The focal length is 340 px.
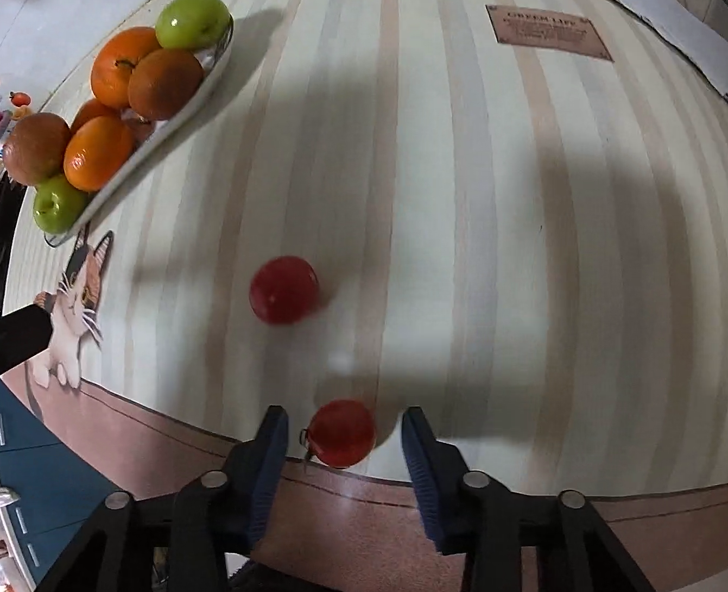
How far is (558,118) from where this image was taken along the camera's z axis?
0.13 metres

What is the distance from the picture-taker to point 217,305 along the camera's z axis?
16.5 cm

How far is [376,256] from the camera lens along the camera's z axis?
0.470 ft

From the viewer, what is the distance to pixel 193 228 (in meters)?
0.18

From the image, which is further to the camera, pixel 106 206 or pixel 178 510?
pixel 106 206

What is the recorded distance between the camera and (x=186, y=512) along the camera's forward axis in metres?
0.06

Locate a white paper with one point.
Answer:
(666,15)

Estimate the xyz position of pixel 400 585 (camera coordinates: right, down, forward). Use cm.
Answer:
(2.0, 13.3, 11.2)

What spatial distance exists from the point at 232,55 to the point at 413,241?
0.745 ft

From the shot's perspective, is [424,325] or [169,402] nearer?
[424,325]

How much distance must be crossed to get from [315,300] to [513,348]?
85mm

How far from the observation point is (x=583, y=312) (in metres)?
0.11

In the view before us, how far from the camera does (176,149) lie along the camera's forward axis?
0.663 ft

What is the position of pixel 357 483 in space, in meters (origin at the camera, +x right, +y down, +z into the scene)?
(-0.002, 0.080, 0.128)

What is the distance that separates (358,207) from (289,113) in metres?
0.08

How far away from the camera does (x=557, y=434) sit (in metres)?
0.11

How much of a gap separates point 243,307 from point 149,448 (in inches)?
4.78

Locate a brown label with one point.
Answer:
(547, 31)

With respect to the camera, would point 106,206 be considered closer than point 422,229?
No
